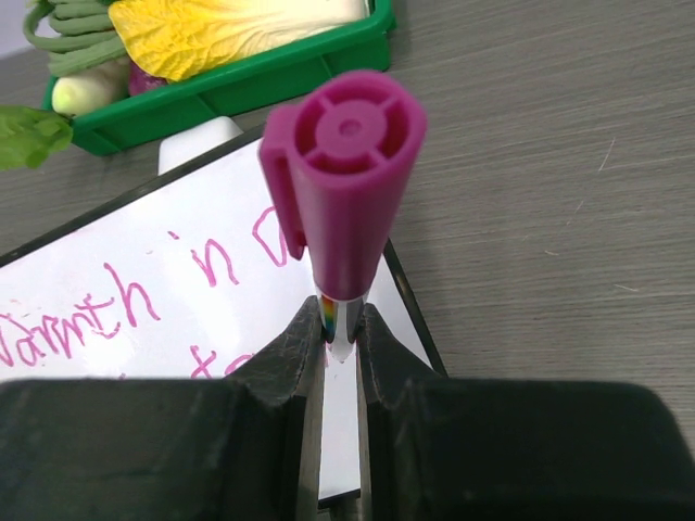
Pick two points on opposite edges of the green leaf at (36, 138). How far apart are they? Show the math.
True size ≈ 5.1 cm
Edges: (36, 110), (36, 166)
Size in the image = 166 − 110 = 56 px
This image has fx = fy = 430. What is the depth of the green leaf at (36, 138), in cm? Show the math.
Distance = focal length × true size ÷ size in the image = 430 × 5.1 ÷ 56 = 39.2 cm
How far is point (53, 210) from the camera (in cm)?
47.0
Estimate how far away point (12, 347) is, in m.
0.251
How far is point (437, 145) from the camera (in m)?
0.333
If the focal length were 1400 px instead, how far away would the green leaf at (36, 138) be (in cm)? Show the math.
Distance = focal length × true size ÷ size in the image = 1400 × 5.1 ÷ 56 = 127.5 cm
